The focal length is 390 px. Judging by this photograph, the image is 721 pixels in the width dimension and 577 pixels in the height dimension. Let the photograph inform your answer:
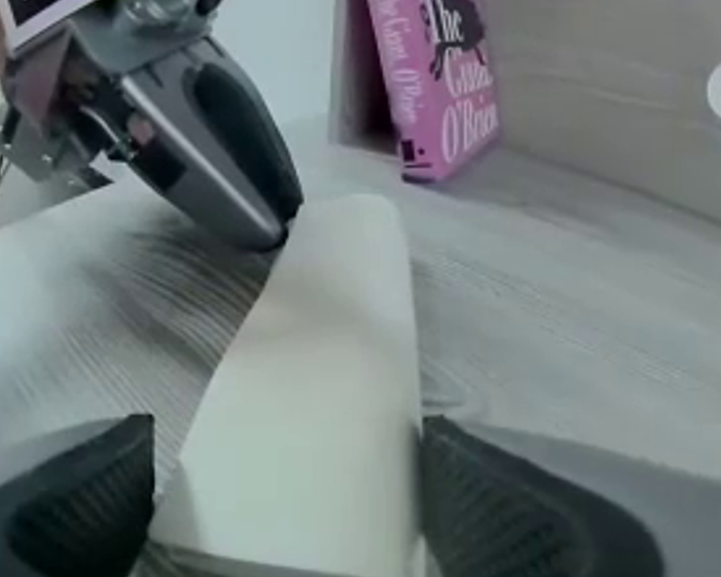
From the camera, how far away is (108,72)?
0.360 feet

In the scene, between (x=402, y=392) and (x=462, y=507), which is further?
(x=402, y=392)

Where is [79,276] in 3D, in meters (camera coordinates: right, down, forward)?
(-0.145, -0.002, 0.174)

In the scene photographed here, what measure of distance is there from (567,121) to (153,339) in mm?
394

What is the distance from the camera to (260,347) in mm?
113

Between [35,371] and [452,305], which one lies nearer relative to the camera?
[35,371]

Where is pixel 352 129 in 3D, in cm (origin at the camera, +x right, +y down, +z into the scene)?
(-0.4, -14.5, 34.6)

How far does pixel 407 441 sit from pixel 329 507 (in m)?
0.03

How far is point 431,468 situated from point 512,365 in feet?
0.31

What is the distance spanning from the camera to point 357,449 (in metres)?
0.09

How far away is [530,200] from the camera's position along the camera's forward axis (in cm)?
29.7

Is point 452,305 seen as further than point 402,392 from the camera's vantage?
Yes

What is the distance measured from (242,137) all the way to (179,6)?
7.7 cm

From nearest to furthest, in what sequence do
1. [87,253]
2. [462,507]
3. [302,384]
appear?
[462,507]
[302,384]
[87,253]

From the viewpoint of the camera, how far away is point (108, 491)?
0.220 feet

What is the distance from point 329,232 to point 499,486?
10.6cm

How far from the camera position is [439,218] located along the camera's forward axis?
0.26 m

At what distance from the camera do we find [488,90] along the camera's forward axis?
14.05 inches

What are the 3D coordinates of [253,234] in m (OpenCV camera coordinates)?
(-0.048, -0.024, 0.172)

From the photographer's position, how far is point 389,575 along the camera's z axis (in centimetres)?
7.7

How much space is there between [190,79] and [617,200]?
34.5cm

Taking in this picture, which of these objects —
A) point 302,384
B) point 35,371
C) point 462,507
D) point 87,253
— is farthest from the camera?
point 87,253

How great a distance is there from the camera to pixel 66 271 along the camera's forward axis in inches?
6.91
